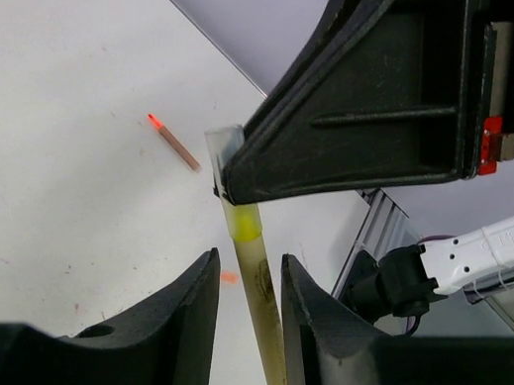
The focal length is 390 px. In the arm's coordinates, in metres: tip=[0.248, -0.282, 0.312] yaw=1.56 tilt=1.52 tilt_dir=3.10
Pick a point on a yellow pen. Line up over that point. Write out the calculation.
Yellow pen: at (262, 313)
Spot straight below the gripper: (250, 261)
Gap right in the picture ≈ 0.009 m
Gap up in the picture ≈ -0.016 m
Picture right, in the arm's axes = (cos(yaw), sin(yaw)) = (cos(1.56), sin(1.56)) = (0.011, 1.000)
Picture up, in the arm's axes = (-sin(yaw), cos(yaw)) = (-1.000, 0.011)
Move = gap right × picture right + gap up × picture up = 0.009 × (0.011, 1.000) + (-0.016) × (-1.000, 0.011) = (0.016, 0.009) m
Target = tip + move = (0.248, -0.282) + (0.016, 0.009) = (0.264, -0.273) m
Length of the move = √(0.016² + 0.009²) = 0.018 m
Lined up already (within 0.02 m)? 0.018 < 0.02, so yes
